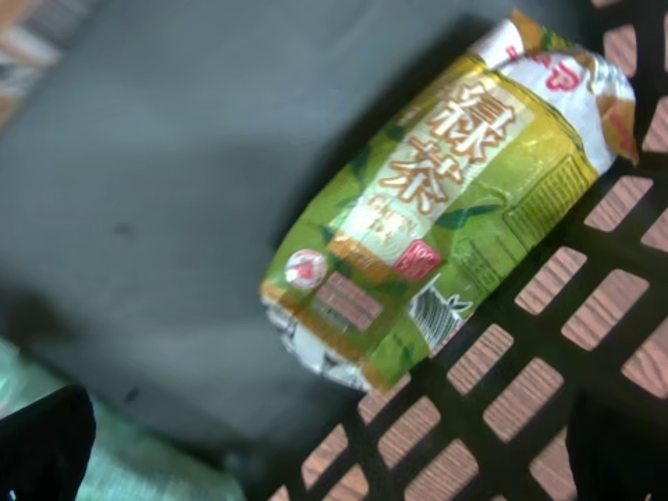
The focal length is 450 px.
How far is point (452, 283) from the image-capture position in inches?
6.19

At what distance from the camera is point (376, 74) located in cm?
17.5

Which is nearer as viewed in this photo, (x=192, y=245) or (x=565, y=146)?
(x=565, y=146)

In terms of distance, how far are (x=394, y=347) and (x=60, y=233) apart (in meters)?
0.132

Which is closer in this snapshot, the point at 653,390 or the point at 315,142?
the point at 653,390

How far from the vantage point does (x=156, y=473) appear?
17.8cm

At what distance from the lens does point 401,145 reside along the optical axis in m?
0.153

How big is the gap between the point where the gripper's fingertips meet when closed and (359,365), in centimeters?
6.7

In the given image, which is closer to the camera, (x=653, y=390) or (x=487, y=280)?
(x=653, y=390)

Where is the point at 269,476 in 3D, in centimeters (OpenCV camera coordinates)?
(-2.9, 10.2, 20.2)

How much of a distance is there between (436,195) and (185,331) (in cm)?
11.5

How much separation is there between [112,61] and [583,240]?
17.2cm

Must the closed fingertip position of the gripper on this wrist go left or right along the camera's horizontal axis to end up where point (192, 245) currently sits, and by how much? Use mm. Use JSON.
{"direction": "left", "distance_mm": 53}

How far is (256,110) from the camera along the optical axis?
6.68 inches

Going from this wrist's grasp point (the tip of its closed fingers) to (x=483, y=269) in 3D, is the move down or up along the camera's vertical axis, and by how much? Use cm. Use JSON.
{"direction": "up", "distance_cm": 2.7}

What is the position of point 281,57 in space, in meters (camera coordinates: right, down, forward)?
(-0.019, -0.071, 0.167)

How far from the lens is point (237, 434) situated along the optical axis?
0.666ft

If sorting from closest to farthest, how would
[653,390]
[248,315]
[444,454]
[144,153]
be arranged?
[653,390] → [444,454] → [144,153] → [248,315]

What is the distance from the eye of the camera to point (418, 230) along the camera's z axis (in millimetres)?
152

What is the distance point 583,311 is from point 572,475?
63 millimetres

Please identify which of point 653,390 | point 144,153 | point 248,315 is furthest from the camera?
point 248,315

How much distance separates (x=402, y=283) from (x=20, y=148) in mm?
143

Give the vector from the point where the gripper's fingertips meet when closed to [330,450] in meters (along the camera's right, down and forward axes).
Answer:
(0.002, 0.049, 0.093)

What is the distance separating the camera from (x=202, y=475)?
192mm

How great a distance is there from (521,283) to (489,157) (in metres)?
0.046

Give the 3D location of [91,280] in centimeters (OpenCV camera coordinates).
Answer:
(-9.6, 1.2, 17.5)

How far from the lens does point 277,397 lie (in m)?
0.202
